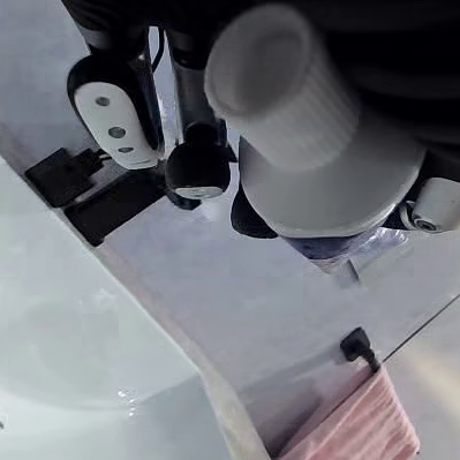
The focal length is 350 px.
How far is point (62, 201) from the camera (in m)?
0.303
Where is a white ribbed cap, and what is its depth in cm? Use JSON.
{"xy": [274, 85], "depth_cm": 5.6}
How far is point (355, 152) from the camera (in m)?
0.068
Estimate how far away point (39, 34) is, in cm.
34.0
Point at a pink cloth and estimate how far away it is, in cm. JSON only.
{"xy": [370, 427], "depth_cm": 61.1}
